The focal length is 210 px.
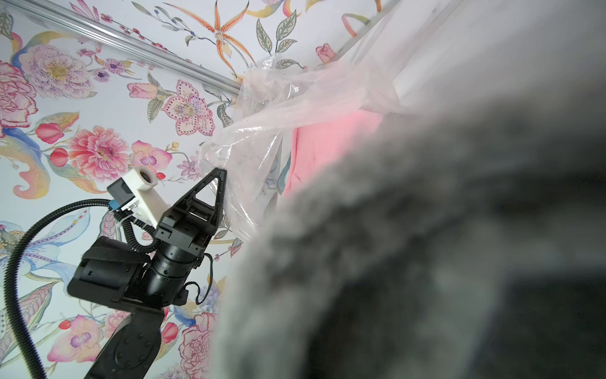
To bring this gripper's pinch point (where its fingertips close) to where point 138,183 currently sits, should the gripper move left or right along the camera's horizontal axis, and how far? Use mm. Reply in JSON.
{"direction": "left", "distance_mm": 210}

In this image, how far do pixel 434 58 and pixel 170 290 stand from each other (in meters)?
0.502

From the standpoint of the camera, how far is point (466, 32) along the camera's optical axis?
0.948 feet

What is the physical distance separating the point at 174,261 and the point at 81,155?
450 mm

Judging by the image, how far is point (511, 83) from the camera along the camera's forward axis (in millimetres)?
238

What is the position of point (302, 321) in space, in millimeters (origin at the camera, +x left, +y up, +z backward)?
(-3, -65, -107)

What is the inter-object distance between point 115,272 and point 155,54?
59.1 cm

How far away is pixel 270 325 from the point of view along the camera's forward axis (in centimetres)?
10.8

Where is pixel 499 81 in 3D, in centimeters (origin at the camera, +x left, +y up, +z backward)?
(-23.8, 11.0, -24.8)

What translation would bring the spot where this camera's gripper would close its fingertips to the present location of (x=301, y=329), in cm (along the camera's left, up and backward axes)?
(-0.2, -1.6, -0.8)

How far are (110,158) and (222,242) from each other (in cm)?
35.5

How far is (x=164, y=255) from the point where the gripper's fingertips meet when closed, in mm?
266

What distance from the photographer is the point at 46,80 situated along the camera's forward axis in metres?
0.498

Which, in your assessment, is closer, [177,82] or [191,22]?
[191,22]

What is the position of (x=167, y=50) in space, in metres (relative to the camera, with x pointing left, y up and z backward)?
(0.377, 0.358, -0.618)

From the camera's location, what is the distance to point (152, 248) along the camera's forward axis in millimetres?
287

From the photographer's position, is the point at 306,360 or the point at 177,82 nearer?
the point at 306,360

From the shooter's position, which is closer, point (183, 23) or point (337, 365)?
point (337, 365)

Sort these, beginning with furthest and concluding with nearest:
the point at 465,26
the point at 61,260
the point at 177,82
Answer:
the point at 177,82
the point at 61,260
the point at 465,26

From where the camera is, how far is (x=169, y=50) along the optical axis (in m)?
0.618

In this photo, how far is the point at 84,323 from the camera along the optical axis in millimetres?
471

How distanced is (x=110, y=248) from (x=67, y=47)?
575 millimetres

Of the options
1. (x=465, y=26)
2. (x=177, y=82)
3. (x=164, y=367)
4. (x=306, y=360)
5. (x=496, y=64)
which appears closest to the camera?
(x=306, y=360)

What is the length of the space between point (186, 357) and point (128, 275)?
436 mm

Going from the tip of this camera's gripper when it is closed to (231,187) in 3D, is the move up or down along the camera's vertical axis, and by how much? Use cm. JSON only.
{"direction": "up", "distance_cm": 4.3}

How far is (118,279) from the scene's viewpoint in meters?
0.271

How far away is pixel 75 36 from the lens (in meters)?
0.539
